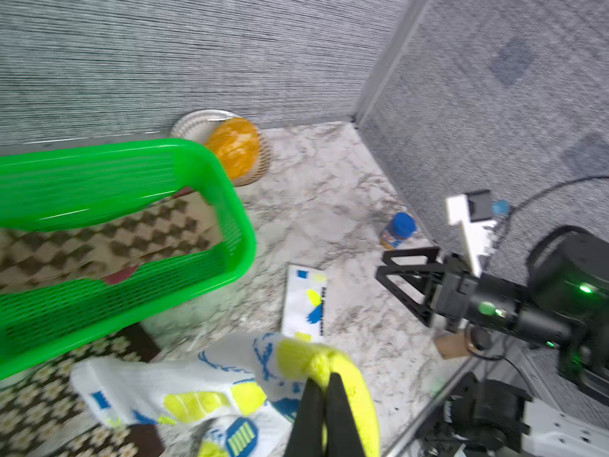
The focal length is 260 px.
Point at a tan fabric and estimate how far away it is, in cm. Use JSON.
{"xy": [14, 261], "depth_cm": 34.5}
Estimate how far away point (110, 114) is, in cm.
51.9
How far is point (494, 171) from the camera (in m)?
0.627
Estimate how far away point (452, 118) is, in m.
0.666
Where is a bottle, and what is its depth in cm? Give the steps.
Location: (400, 228)
Opposite edges: (385, 247), (410, 216)
Span in the image = sqrt((410 - 385)^2 + (247 - 216)^2) = 40 px
True span ≈ 9.1 cm
Distance = focal length * true span / span in the image = 260 * 9.1 / 40 = 59.1 cm
